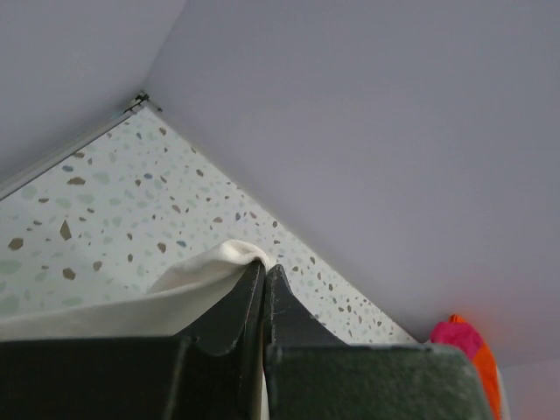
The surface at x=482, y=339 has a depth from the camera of 904 millimeters.
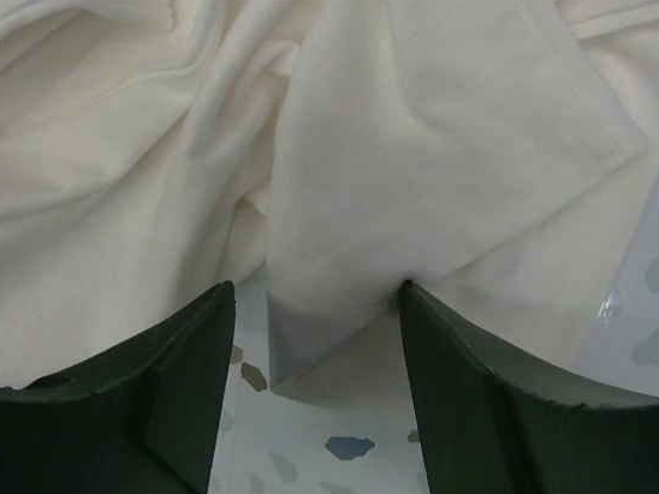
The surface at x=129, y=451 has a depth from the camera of 69 millimeters.
